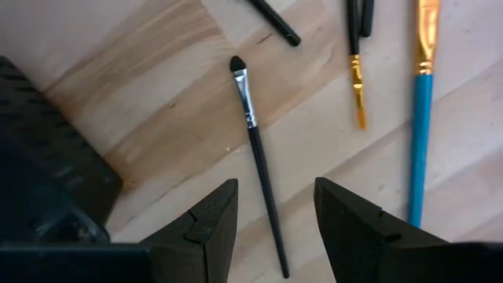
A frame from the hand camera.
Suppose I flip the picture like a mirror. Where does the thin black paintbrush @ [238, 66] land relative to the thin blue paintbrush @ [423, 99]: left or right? right
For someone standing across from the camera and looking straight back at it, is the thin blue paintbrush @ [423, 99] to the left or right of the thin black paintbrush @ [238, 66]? left
